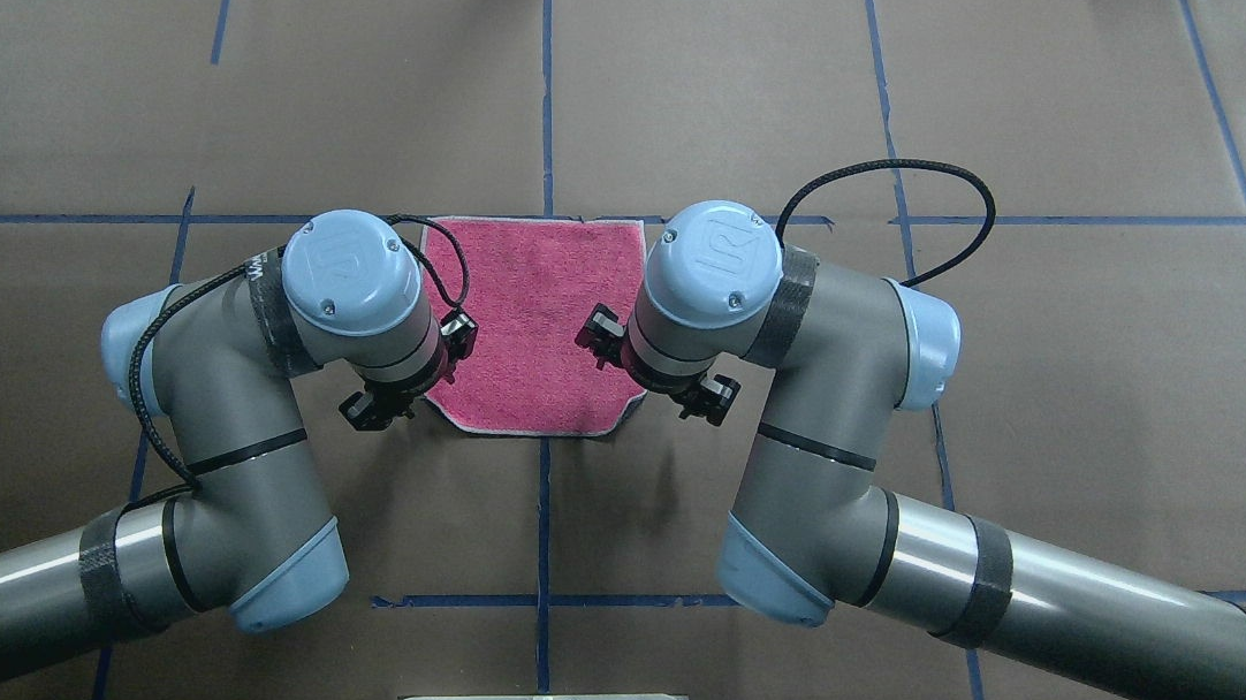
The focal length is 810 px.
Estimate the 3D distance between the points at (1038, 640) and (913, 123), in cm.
64.0
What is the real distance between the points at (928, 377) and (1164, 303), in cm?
57.3
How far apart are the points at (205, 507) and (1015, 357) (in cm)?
78.2
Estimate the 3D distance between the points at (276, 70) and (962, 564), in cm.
87.6
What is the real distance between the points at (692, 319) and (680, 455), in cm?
34.6
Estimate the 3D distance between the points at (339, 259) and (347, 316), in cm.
3.5
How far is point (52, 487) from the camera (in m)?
0.790
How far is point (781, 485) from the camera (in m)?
0.487
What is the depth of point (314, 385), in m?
0.827
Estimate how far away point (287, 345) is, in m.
0.498
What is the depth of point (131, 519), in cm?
49.1
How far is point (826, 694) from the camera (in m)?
0.730
